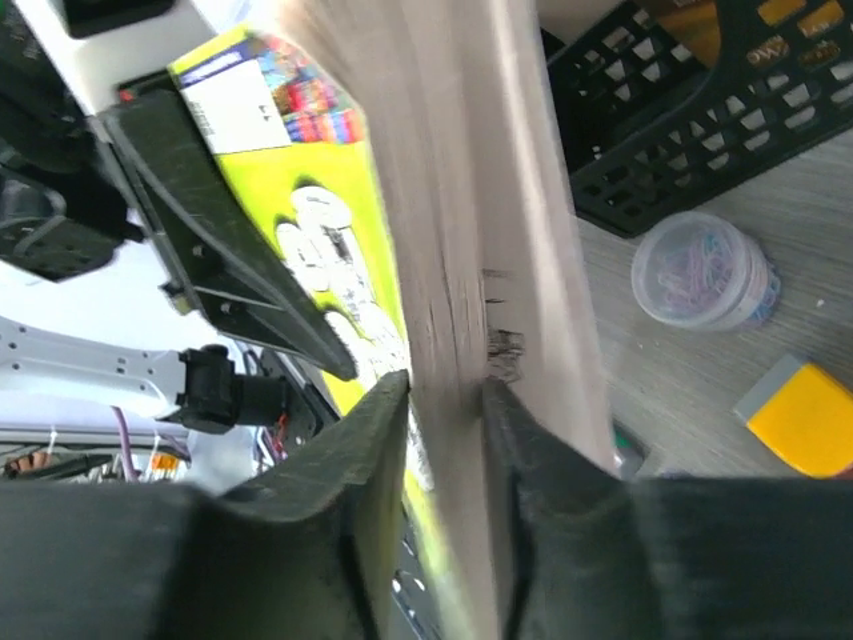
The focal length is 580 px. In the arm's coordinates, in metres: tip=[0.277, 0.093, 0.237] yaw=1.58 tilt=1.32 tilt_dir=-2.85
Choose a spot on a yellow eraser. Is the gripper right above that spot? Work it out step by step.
Yellow eraser: at (813, 423)
Spot straight below the gripper: (758, 443)
Gap right in the picture ≈ 0.027 m
Gap up in the picture ≈ 0.008 m
Picture right, in the arm's axes = (cos(yaw), sin(yaw)) = (cos(1.58), sin(1.58)) = (-0.009, 1.000)
Picture up, in the arm's axes = (-sin(yaw), cos(yaw)) = (-1.000, -0.009)
Move = gap right × picture right + gap up × picture up = 0.027 × (-0.009, 1.000) + 0.008 × (-1.000, -0.009) = (-0.008, 0.027) m
Goal = tip + move = (0.277, 0.093) + (-0.008, 0.027) = (0.269, 0.120) m
Length of the move = √((-0.008)² + 0.027²) = 0.028 m
Lined up (within 0.02 m)? 0.028 ≥ 0.02, so no
